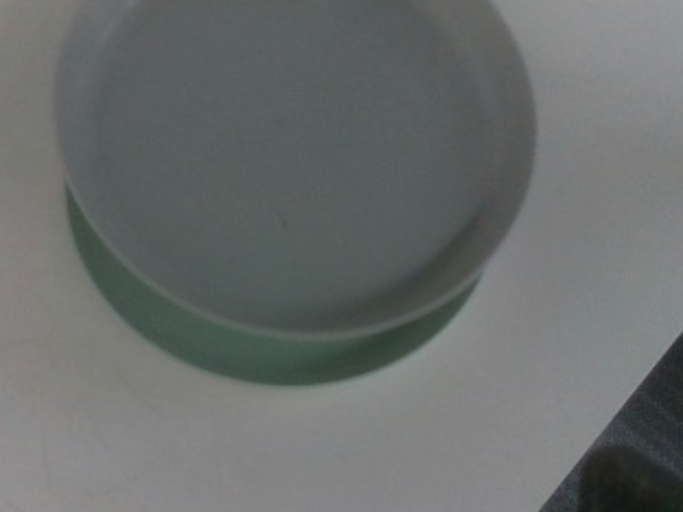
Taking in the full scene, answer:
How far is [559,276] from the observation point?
435mm

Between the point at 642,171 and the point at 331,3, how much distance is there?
0.16 m

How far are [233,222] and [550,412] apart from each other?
148 millimetres

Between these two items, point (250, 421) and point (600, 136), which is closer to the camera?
point (250, 421)

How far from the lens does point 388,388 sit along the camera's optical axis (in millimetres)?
400

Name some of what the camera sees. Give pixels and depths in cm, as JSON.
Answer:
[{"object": "green bowl", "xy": [274, 353], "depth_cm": 39.1}]

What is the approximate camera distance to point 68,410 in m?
0.38

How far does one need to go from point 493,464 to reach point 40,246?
0.669 ft

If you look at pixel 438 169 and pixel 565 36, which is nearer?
pixel 438 169

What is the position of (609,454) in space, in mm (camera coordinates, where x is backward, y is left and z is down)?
(-120, -32, 24)

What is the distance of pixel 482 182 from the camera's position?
1.322ft

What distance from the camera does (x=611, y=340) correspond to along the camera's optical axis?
1.386 feet

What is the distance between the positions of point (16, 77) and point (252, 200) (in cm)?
14.6

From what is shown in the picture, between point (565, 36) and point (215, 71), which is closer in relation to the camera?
point (215, 71)

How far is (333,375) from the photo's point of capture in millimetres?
391

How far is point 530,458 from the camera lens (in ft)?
1.29

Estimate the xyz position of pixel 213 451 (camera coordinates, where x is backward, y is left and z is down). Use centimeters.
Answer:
(-37.8, 4.9, 7.6)

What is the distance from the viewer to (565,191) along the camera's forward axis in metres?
0.46
